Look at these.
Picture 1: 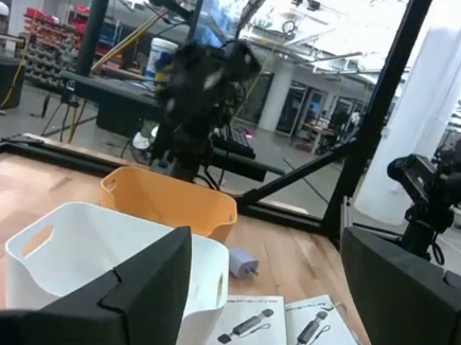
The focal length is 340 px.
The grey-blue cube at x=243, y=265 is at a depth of 0.5 m.
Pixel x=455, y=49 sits 3.2 m from the camera.
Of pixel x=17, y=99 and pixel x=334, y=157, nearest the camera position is pixel x=334, y=157.
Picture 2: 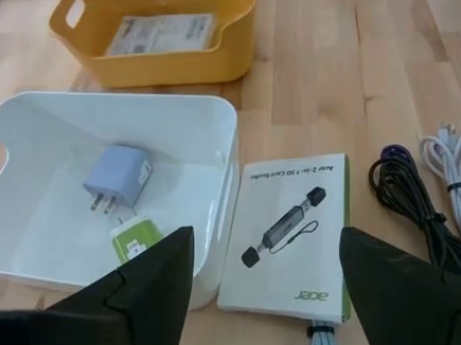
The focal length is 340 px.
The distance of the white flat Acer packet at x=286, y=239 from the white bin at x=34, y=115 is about 0.2 m.
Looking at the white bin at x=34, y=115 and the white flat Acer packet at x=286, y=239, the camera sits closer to the white flat Acer packet.
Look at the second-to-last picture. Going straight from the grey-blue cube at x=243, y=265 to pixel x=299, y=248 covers 0.2 m.
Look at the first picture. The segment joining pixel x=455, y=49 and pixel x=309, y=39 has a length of 1.7 m.
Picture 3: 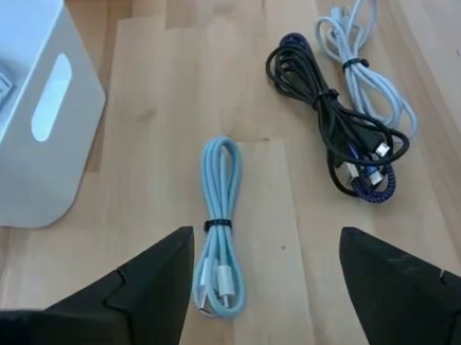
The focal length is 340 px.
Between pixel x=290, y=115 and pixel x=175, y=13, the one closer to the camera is pixel x=290, y=115.
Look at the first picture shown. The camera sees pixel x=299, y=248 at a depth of 0.7 m.
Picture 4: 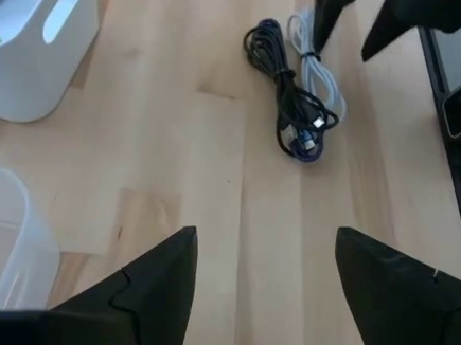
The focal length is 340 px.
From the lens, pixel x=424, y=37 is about 0.4 m away.
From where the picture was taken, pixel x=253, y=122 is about 0.3 m away.
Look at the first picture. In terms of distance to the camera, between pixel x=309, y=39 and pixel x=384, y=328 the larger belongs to pixel x=309, y=39.
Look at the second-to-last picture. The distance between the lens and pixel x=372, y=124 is 0.2 m.
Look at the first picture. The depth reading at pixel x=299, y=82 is 4.4 m.
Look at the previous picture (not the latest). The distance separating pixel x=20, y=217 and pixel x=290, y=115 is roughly 0.2 m.
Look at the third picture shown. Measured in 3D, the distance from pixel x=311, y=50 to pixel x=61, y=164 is 0.2 m.
